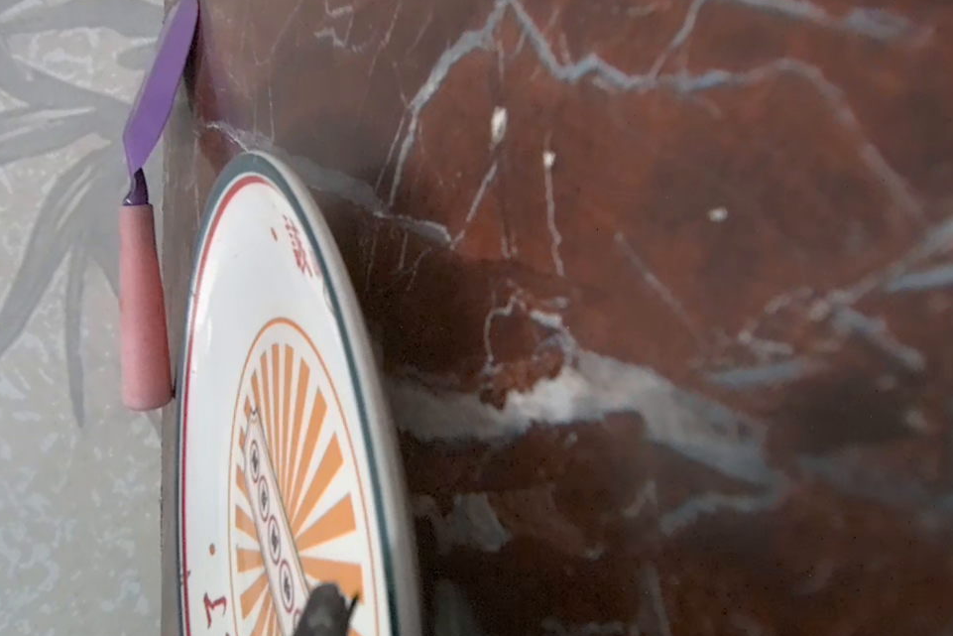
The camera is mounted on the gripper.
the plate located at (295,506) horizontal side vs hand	left
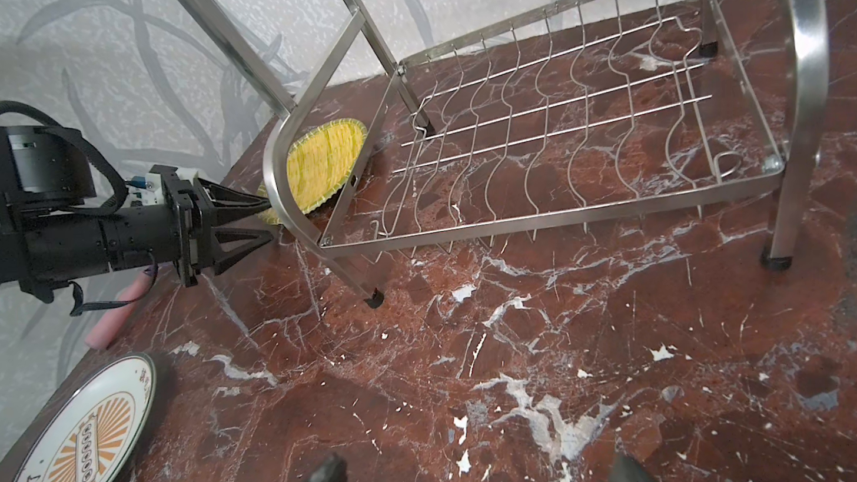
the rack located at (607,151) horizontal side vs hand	right
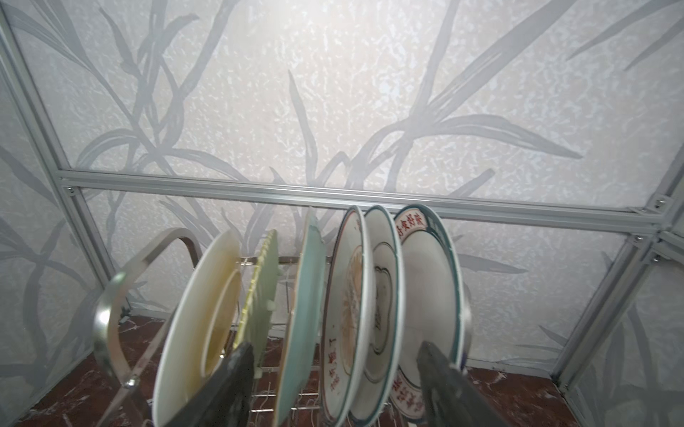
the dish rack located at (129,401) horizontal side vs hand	left
